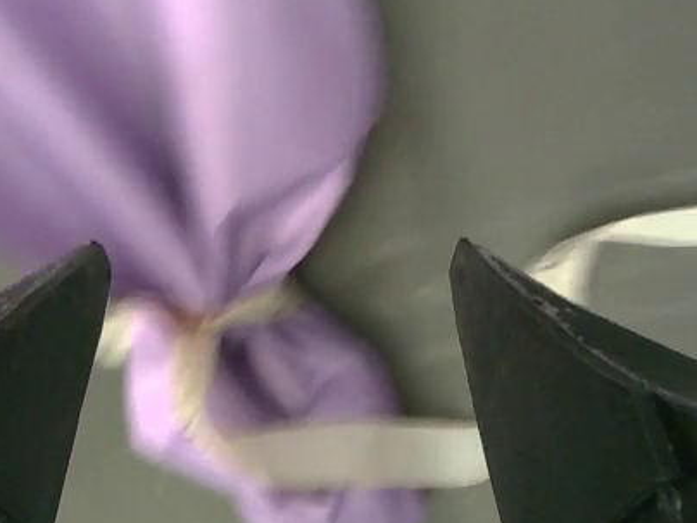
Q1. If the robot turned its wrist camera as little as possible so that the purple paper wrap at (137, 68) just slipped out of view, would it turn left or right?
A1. right

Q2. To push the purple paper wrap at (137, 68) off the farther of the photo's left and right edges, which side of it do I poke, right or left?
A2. left

